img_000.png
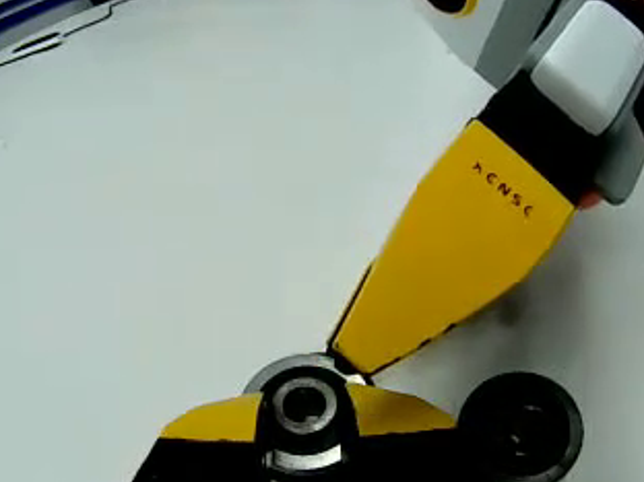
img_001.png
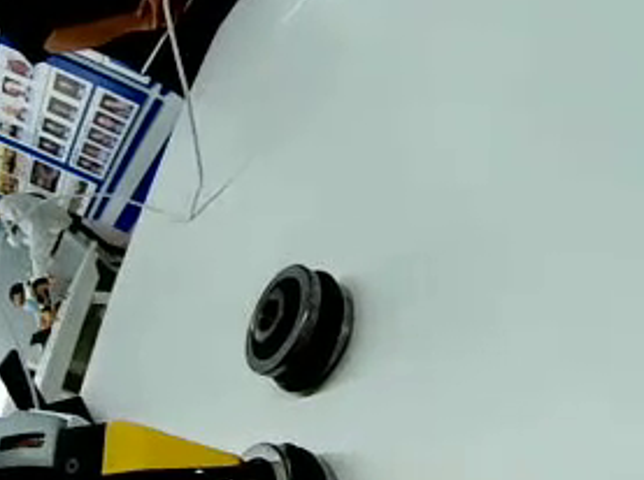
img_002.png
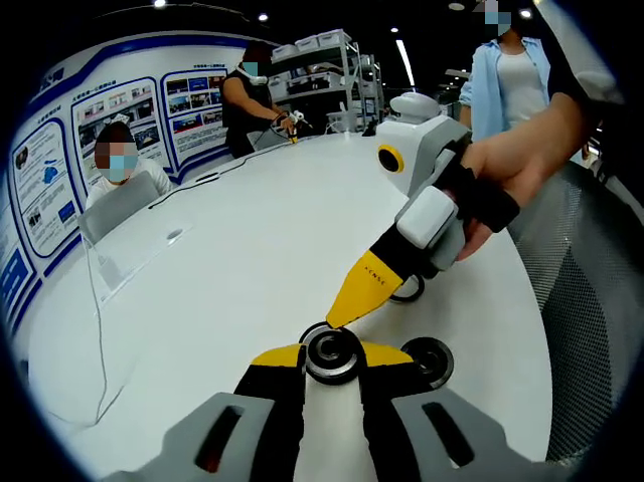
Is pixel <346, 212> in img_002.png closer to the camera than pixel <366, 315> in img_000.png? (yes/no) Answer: no
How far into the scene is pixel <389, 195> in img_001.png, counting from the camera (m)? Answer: 0.180
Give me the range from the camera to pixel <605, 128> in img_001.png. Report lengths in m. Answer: 0.107
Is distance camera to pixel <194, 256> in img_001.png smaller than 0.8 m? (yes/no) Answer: yes
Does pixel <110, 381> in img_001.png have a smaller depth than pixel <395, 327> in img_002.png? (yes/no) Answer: no
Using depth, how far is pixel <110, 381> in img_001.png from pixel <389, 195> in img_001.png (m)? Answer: 0.422
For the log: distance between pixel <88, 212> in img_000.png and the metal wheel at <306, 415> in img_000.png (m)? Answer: 0.191
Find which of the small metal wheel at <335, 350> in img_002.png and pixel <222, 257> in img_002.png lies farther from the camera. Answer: pixel <222, 257> in img_002.png
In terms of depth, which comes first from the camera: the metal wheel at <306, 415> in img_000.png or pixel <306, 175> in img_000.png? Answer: metal wheel at <306, 415> in img_000.png
